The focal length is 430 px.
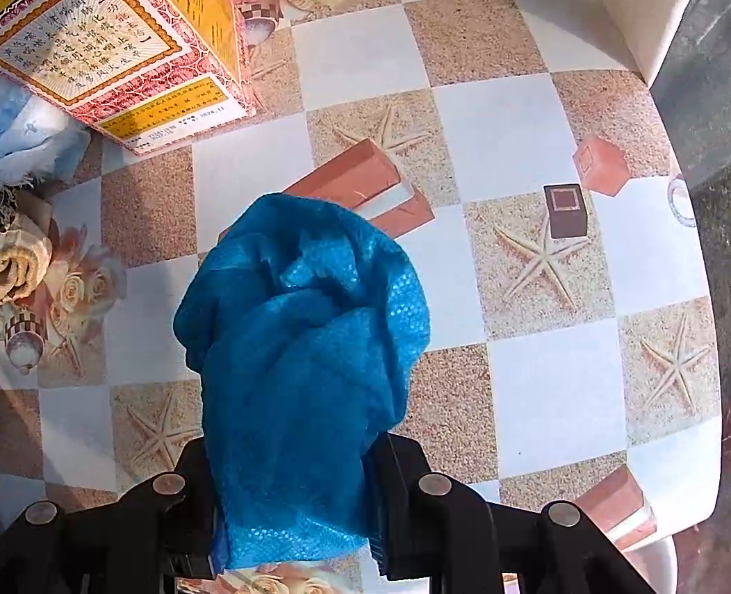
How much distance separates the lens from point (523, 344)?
183 mm

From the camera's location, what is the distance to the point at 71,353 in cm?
21.1

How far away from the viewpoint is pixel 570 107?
0.189 m

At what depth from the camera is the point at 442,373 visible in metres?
0.186

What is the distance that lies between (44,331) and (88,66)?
173mm

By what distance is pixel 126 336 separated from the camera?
20.7 centimetres

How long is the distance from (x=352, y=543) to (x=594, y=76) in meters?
0.239

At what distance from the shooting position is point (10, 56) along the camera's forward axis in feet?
0.331

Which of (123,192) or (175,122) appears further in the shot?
(123,192)

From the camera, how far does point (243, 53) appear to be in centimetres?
20.9

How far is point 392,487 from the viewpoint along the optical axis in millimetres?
83

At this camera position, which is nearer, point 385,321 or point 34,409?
point 385,321

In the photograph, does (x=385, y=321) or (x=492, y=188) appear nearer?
(x=385, y=321)

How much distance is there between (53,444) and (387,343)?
0.780ft

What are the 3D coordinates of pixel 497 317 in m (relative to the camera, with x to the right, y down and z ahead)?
(0.059, 0.009, 0.186)

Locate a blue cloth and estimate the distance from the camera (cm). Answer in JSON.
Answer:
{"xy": [299, 347], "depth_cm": 9.4}

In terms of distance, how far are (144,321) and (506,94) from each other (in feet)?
0.733

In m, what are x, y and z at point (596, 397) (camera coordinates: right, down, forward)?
(0.108, 0.045, 0.175)
